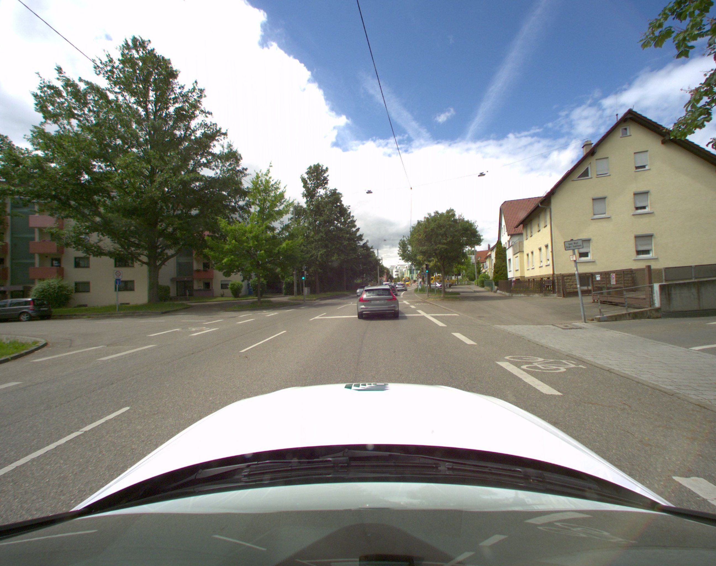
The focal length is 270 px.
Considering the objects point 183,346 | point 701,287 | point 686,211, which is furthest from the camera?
point 686,211

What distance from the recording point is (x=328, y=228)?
3141 cm

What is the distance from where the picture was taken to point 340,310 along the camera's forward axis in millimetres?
16853

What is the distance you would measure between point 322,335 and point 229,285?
105 ft

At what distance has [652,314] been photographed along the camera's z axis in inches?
390

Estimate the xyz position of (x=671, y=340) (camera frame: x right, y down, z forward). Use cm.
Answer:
(745, 141, 646)

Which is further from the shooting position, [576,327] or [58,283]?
[58,283]

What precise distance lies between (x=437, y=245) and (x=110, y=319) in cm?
2231

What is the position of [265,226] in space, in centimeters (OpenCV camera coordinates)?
(-791, -442, 2175)

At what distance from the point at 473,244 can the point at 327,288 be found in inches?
1278

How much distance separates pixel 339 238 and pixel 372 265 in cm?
2451

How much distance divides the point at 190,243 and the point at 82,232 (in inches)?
493

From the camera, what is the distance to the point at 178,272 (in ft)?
121

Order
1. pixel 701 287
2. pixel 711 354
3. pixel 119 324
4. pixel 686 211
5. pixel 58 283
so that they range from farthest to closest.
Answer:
pixel 58 283 > pixel 686 211 > pixel 119 324 > pixel 701 287 > pixel 711 354

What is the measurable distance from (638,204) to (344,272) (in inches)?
1685

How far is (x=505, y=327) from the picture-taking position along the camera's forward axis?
29.4ft

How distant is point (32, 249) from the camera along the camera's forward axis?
92.3 ft

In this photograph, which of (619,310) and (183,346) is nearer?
(183,346)

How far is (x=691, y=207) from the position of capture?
17639mm

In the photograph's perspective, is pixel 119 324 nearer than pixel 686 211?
Yes

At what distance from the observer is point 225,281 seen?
38221 millimetres

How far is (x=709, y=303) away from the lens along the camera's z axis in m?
10.5

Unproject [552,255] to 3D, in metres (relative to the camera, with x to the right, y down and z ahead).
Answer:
(14.83, -1.99, 20.98)
